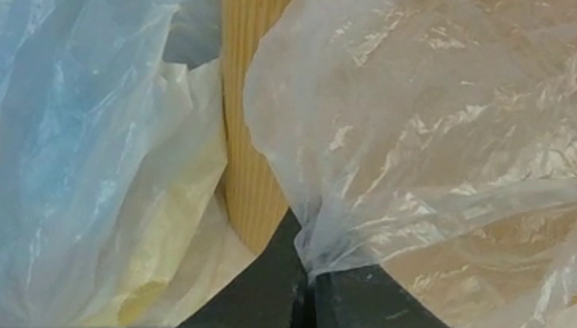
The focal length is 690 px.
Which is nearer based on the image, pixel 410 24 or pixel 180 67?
pixel 410 24

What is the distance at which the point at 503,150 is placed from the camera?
5.19 inches

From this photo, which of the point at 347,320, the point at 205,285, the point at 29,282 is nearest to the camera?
the point at 347,320

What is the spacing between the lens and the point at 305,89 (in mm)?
129

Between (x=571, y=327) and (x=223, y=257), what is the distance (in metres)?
0.24

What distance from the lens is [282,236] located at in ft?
0.40

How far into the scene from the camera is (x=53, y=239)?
299 millimetres

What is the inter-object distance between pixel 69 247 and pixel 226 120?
4.00 inches

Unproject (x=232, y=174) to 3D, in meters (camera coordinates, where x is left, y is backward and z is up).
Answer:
(0.031, -0.392, -0.005)

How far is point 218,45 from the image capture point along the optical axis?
1.105 ft

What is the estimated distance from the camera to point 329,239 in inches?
4.52

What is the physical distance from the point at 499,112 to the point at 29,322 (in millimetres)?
241

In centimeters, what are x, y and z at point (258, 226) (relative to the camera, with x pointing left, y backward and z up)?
(1.8, -41.2, -3.7)

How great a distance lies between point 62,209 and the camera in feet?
0.98

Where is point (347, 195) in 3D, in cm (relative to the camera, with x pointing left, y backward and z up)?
(-1.1, -12.3, -0.5)

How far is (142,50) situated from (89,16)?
0.03 meters

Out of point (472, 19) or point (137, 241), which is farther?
point (137, 241)

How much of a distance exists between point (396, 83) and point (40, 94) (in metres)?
0.21

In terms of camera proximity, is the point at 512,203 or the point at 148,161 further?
the point at 148,161

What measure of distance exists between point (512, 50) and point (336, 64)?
0.04 metres

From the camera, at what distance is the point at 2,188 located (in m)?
0.29

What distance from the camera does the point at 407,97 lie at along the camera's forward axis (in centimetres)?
13.1

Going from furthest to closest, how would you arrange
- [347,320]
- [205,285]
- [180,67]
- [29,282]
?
[205,285]
[180,67]
[29,282]
[347,320]
